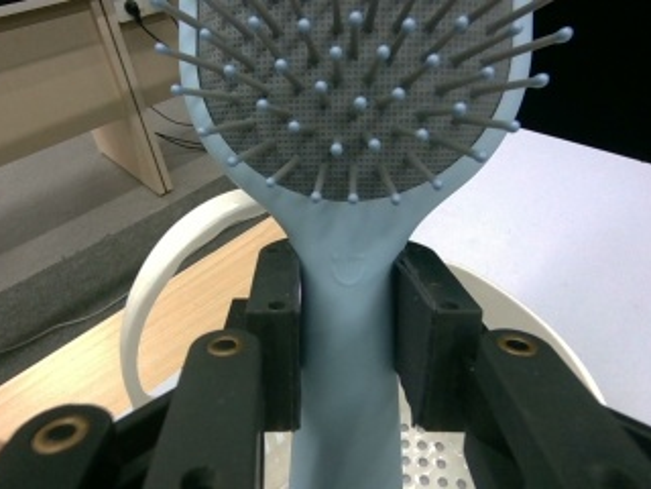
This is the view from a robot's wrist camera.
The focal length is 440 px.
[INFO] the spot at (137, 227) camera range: 5.0 feet
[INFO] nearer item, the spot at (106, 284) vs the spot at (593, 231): The spot at (593, 231)
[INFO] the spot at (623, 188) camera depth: 1.3 feet
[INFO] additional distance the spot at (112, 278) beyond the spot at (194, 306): 3.3 feet
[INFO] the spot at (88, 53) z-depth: 4.1 feet
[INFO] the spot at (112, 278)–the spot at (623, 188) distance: 4.4 feet
